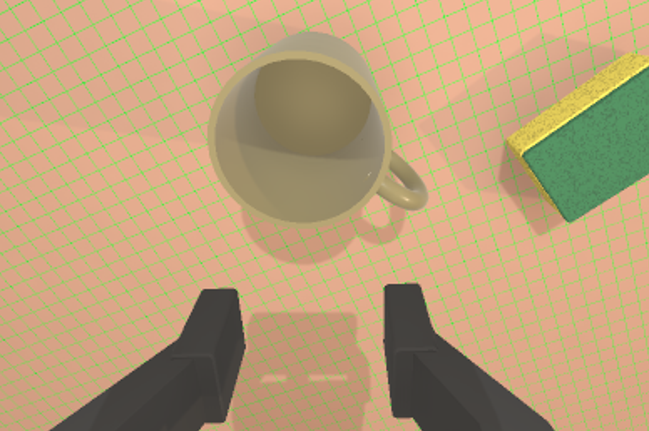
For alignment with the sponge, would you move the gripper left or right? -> Right, as far as I can tell.
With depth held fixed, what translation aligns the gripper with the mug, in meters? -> It needs 0.014m to the left and 0.001m up.
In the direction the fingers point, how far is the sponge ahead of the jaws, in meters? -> 0.146m from the fingertips.
